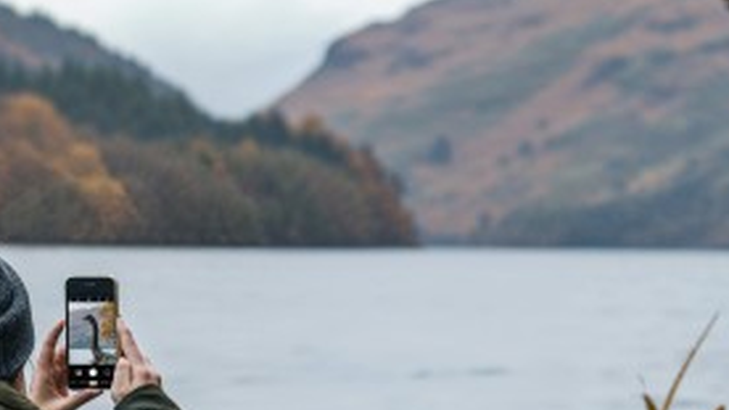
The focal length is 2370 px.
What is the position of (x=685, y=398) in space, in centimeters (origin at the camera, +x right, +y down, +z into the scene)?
(391, 235, 2869)

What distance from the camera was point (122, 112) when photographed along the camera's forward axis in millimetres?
15659

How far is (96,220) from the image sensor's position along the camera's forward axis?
231 inches

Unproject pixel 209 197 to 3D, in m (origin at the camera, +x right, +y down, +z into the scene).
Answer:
(-0.49, -0.02, 7.56)

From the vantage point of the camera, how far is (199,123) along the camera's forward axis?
16.8 m

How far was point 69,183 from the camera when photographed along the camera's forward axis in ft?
20.8

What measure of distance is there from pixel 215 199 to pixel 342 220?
52.5 feet

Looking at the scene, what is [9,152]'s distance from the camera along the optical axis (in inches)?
324

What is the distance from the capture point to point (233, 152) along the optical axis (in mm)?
11844

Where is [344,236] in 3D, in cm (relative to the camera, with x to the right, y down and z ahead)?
(-19, 30, 2256)

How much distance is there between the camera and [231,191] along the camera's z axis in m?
8.30

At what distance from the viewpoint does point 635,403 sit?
93.4 feet

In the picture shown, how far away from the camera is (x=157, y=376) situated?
137 inches
